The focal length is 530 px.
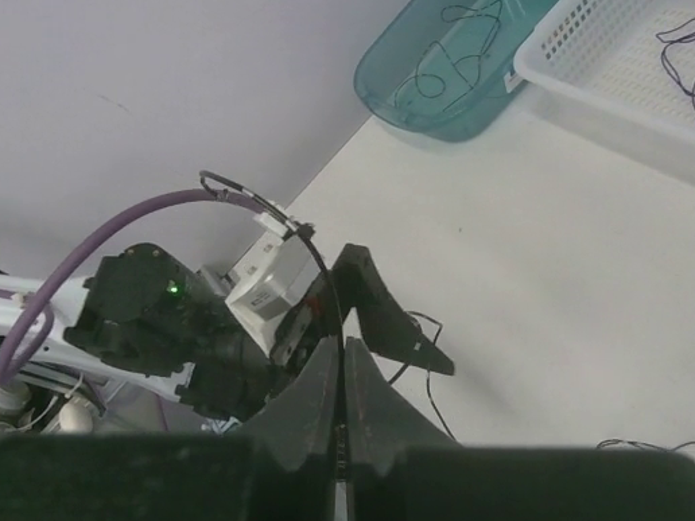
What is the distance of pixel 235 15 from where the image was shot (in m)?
0.75

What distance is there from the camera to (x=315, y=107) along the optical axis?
2.927 feet

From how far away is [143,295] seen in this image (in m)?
0.34

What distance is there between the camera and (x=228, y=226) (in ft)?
3.00

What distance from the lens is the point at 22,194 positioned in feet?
2.33

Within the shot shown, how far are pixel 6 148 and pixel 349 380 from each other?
740 mm

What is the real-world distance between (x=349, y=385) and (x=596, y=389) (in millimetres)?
496

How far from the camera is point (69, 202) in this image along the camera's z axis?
75.1cm

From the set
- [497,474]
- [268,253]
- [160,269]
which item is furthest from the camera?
[160,269]

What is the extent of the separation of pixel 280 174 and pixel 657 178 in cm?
57.1

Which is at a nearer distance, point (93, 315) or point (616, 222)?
point (93, 315)

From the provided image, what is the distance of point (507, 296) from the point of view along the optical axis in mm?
614

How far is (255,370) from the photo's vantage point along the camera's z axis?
36.9 cm

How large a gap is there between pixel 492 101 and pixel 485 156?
7.3 centimetres

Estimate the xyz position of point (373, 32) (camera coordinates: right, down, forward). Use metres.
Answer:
(0.043, -0.373, 0.880)

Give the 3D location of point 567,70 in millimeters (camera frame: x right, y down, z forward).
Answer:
(278, -239, 673)

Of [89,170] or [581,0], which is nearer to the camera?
[581,0]

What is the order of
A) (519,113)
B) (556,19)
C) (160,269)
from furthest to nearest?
1. (519,113)
2. (556,19)
3. (160,269)

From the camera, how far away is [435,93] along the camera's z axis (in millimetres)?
832

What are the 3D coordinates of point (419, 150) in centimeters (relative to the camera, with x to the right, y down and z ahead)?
(10.8, -16.5, 79.8)

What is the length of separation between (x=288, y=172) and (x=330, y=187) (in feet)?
0.35

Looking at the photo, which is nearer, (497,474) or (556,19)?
(497,474)

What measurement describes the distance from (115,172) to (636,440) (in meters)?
0.73
